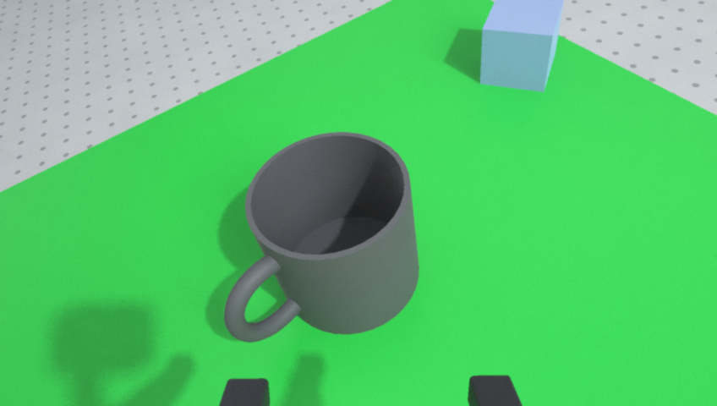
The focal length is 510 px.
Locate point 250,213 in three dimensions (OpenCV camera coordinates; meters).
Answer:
(-0.054, 0.005, 0.256)

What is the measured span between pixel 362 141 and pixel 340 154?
0.064ft

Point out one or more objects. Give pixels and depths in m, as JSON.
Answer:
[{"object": "block", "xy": [520, 43], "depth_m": 0.372}, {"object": "mug", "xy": [327, 216], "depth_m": 0.335}]

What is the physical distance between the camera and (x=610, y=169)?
33.8 cm

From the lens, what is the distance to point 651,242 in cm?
29.9

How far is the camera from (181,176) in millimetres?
396

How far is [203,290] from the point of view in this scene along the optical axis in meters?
0.325

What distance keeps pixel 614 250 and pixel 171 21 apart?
49.7cm

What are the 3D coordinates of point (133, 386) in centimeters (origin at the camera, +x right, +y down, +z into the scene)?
(-12.8, 10.4, 29.0)

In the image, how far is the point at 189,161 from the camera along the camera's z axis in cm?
40.5

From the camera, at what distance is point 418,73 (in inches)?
17.10

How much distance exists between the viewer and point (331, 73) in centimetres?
45.3

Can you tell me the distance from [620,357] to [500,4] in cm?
26.8

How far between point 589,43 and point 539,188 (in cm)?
17.2

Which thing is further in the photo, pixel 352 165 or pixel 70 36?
pixel 70 36

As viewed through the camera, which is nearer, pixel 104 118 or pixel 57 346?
pixel 57 346

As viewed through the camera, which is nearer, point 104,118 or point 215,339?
point 215,339

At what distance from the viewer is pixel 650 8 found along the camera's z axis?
448 mm
